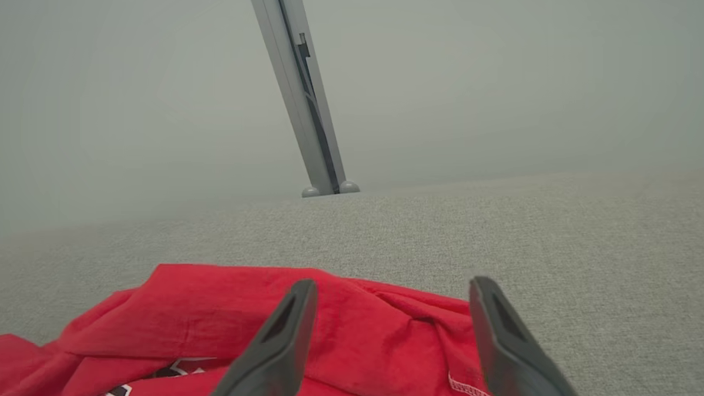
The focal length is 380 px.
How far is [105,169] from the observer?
85.8cm

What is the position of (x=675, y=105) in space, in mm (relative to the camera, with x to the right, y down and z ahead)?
(509, -150, 570)

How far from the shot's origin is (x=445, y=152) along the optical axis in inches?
27.59

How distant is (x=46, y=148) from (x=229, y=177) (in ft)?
1.296

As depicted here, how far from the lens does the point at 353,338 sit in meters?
0.200

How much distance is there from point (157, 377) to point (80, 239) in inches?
14.64

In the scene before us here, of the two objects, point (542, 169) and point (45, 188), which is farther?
point (45, 188)

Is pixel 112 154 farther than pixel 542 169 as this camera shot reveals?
Yes

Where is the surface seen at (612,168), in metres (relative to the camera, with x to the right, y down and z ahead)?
(0.459, -0.055, 0.641)

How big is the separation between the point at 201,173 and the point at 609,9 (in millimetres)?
756

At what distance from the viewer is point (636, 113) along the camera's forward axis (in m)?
0.590

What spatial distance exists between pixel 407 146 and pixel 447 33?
7.63 inches

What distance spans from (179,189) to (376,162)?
426 millimetres

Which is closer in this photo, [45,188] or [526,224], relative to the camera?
[526,224]

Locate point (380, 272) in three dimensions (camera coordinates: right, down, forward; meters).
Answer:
(0.022, 0.060, 0.302)

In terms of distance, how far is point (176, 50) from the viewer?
698 mm

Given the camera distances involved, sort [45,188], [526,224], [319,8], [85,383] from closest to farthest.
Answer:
[85,383], [526,224], [319,8], [45,188]

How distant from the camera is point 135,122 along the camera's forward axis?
0.785 metres

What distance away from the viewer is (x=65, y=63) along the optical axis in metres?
0.748

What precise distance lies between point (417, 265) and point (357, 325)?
111 mm

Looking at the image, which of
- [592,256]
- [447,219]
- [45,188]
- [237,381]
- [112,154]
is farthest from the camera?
[45,188]

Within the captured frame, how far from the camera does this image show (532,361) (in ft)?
0.226

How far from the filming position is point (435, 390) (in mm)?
178
